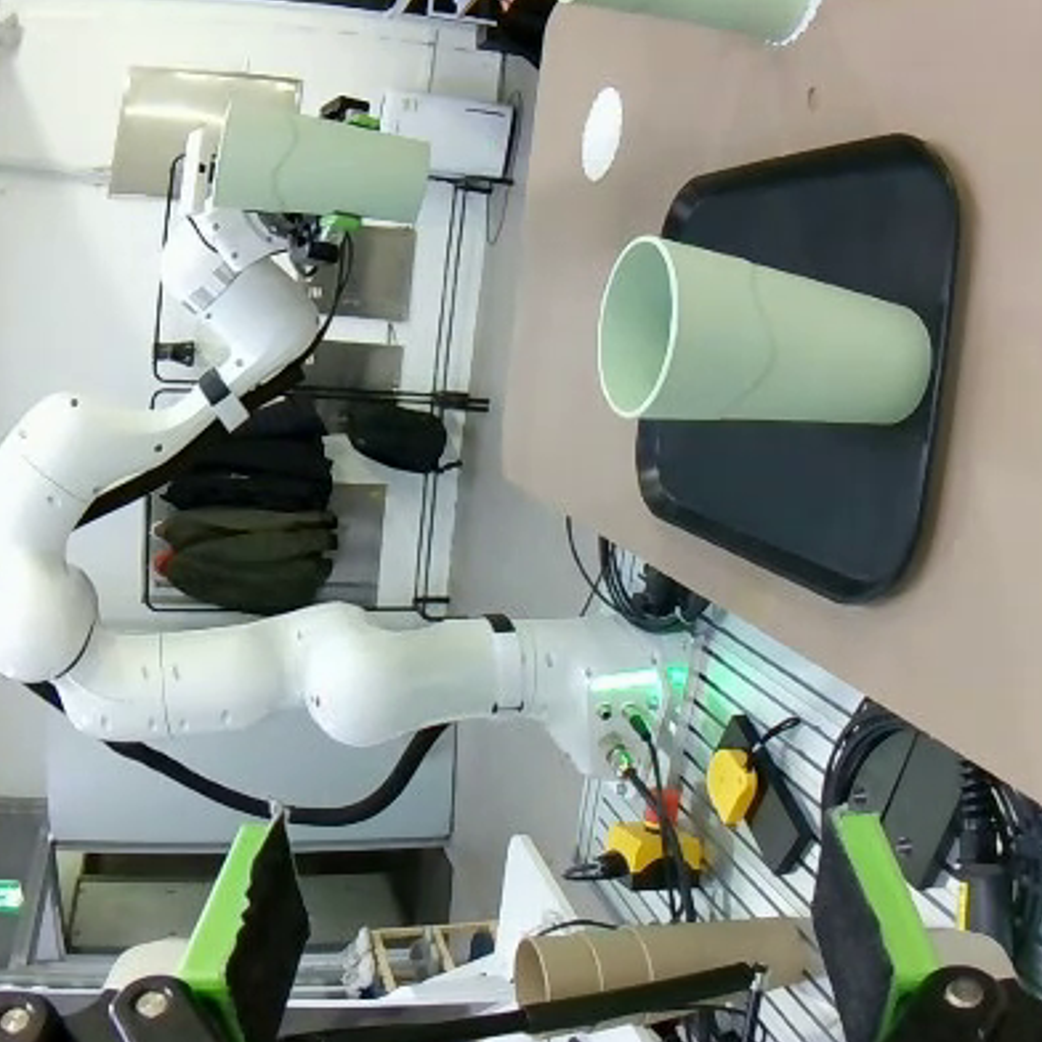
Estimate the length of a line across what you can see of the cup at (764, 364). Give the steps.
Real span ≈ 7.2 cm
Opposite edges: (763, 418), (767, 269)
Apparent span = √((767 - 763)² + (418 - 269)²) = 149 px
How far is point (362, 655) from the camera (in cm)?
92.6
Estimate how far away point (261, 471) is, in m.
3.936
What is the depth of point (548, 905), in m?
1.212
